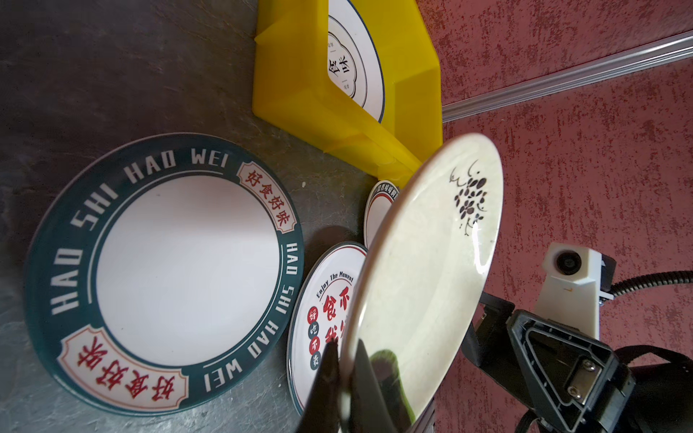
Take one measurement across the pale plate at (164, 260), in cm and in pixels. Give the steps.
Physical span ≈ 17.1 cm
Edge pixels: (70, 182), (255, 366)
Apparent span = √((255 − 70)² + (366 − 182)²) = 261 px
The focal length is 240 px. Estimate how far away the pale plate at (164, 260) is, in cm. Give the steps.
Distance = focal length × physical span ÷ apparent span = 240 × 17.1 ÷ 261 = 15.7 cm
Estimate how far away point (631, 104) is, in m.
0.512
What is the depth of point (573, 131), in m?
0.563
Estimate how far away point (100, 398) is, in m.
0.130
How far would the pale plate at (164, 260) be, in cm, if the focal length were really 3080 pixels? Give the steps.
Distance = focal length × physical span ÷ apparent span = 3080 × 17.1 ÷ 261 = 201.8 cm
